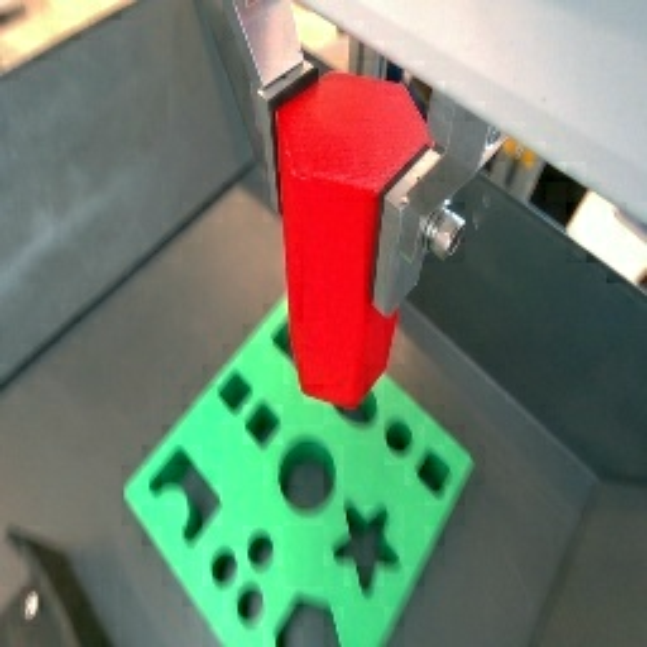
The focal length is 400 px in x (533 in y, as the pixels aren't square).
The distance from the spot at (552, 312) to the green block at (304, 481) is 10.5 inches.
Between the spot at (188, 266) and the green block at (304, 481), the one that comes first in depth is the green block at (304, 481).
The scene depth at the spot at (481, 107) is 3.1 inches.
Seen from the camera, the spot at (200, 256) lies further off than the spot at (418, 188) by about 16.6 inches.
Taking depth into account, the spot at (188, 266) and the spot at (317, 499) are 11.2 inches apart.
